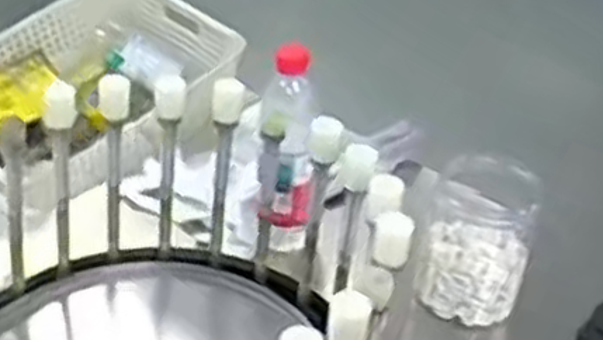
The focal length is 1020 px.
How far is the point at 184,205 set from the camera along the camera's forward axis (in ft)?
3.65

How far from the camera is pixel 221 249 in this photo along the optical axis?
3.481 feet

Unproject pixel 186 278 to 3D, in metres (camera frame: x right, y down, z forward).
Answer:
(-0.115, 0.108, 1.018)

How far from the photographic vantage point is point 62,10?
4.403 ft

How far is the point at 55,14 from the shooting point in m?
1.35

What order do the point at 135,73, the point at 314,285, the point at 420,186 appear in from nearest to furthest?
the point at 314,285 < the point at 420,186 < the point at 135,73

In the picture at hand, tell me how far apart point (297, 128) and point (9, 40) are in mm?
527

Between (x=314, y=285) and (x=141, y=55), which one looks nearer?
(x=314, y=285)

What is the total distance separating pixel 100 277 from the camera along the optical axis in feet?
3.32

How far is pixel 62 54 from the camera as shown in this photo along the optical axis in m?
1.39

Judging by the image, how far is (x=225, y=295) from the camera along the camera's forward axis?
1.01m

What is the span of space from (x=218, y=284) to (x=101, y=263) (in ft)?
0.38

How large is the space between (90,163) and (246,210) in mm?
173

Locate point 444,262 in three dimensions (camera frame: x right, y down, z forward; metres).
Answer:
(0.140, 0.090, 0.998)

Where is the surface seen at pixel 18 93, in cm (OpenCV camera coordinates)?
(-35.7, -9.7, 128.5)

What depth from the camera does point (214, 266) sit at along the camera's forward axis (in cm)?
102.5

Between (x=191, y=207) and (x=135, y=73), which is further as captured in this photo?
(x=135, y=73)

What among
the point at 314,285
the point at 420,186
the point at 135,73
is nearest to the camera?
the point at 314,285

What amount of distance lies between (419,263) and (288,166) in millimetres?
159

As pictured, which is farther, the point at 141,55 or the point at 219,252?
the point at 141,55

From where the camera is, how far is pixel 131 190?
115.2 cm

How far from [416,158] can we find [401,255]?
491mm

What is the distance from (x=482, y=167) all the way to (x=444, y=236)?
0.08 meters
